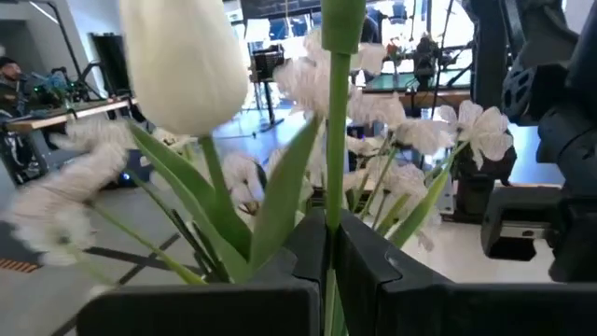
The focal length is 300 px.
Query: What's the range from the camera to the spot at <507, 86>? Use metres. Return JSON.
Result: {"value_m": 0.308}
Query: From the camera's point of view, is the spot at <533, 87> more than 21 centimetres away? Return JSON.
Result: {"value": true}
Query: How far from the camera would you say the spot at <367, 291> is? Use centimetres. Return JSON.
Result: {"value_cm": 6.5}
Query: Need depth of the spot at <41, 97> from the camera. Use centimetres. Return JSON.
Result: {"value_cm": 271.6}
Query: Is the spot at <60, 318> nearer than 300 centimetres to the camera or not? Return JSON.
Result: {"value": true}
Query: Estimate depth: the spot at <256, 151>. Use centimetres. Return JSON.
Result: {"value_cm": 362.9}
